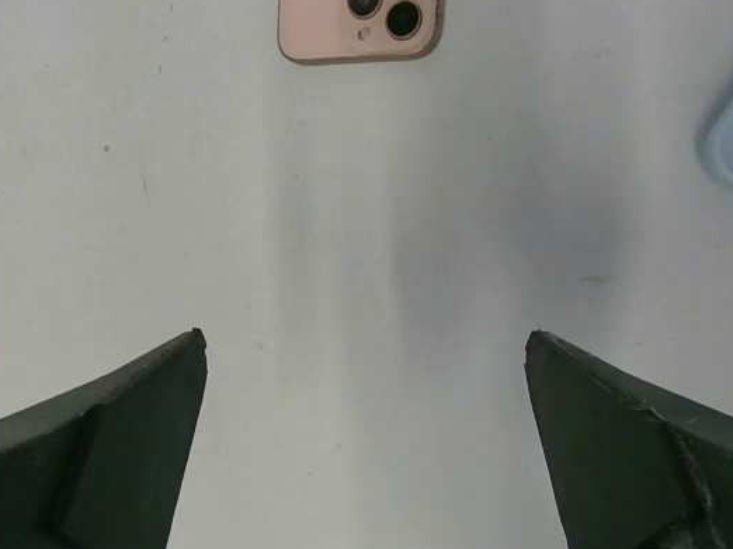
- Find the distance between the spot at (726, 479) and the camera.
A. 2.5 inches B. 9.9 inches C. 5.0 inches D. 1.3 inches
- A
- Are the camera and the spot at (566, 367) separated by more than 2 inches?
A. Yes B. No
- A
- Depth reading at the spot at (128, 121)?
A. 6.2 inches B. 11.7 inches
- B
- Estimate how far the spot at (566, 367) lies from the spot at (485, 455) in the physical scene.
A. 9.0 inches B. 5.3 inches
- B
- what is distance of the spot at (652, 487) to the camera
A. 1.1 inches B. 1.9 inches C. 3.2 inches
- C
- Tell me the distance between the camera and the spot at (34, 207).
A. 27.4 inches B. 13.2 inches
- B
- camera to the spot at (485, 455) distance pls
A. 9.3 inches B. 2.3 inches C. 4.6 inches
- A
